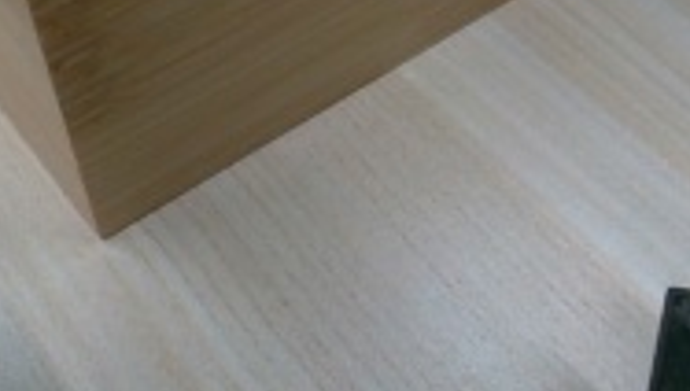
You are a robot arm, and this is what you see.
Prompt: Give the depth of pixel (127, 304) relative to the camera. (in millimetres) Answer in a sentence.
Response: Pixel (127, 304) sits about 106 mm away.

Prompt: Would you say pixel (363, 330) sits under 40 mm away from the camera?
Response: No

Prompt: Say the depth of pixel (112, 90). (in millimetres) Tell me briefly.
Response: 92 mm, roughly.

Prompt: Is it pixel (522, 57) or pixel (175, 134) that's closer to the camera? Answer in a sentence.
Response: Pretty sure it's pixel (175, 134).

Prompt: Tell me how far into the scene pixel (503, 134) sits, measured from the camera. (in millimetres) Answer in a sentence.
Response: Its depth is about 130 mm.

